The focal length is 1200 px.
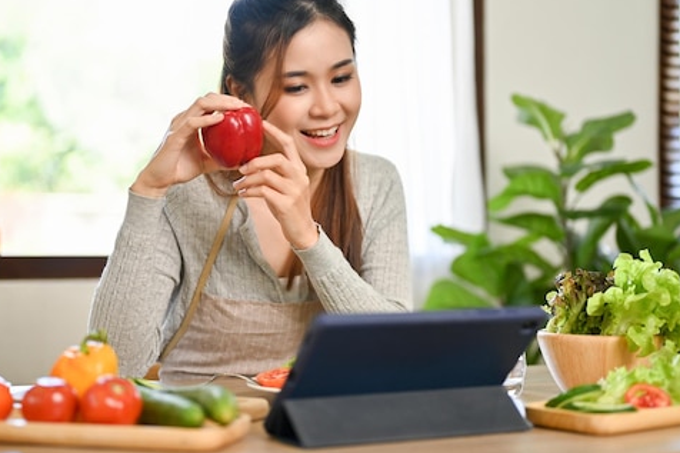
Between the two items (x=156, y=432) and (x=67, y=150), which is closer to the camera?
(x=156, y=432)

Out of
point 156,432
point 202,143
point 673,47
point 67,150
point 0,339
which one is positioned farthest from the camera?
point 67,150

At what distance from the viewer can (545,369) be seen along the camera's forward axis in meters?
2.26

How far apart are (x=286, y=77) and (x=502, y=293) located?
1.90 metres

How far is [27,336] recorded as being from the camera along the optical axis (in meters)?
3.78

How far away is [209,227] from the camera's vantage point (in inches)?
89.4

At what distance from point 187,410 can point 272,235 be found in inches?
42.1

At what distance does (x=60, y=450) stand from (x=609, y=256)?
2.96 meters

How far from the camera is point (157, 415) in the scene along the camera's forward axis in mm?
1299

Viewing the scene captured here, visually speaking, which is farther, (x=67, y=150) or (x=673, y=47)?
(x=67, y=150)

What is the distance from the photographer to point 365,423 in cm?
130

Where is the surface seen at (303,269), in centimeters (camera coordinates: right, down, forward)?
(-7, 8, 228)

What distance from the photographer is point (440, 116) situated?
414 cm

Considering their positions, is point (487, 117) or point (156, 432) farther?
point (487, 117)

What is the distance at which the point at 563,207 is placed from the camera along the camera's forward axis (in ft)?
12.9

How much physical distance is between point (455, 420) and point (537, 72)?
3.14 m

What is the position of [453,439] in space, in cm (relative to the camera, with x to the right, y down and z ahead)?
(13, 24, 134)

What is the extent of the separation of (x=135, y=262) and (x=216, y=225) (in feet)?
0.71

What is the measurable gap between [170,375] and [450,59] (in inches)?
87.2

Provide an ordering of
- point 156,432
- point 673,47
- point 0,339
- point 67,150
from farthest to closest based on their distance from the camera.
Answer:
point 67,150 > point 673,47 > point 0,339 > point 156,432

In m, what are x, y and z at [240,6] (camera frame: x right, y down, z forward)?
(-0.20, -0.43, 2.35)

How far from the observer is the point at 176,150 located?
198cm

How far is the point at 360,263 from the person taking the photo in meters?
2.31
